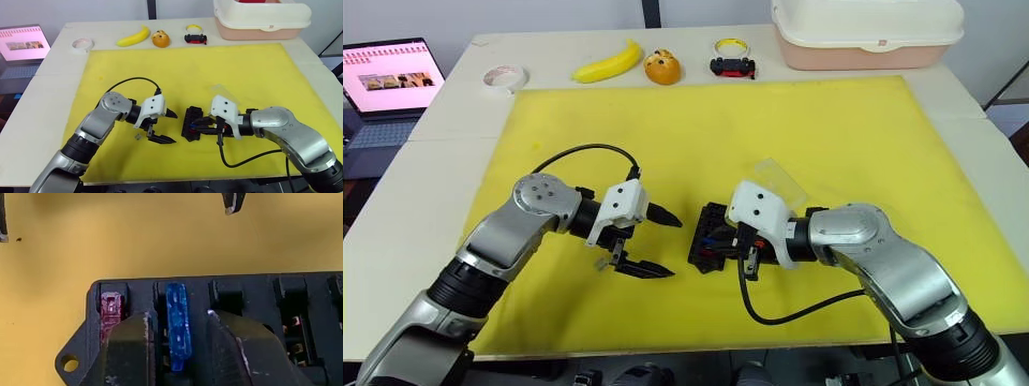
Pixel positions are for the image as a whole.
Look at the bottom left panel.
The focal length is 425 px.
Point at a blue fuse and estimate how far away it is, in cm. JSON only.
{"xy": [174, 322], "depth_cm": 10.5}
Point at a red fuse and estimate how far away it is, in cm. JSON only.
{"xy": [113, 306], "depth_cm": 11.3}
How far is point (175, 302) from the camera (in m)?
0.109
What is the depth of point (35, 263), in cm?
14.6
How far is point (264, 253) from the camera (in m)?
0.147
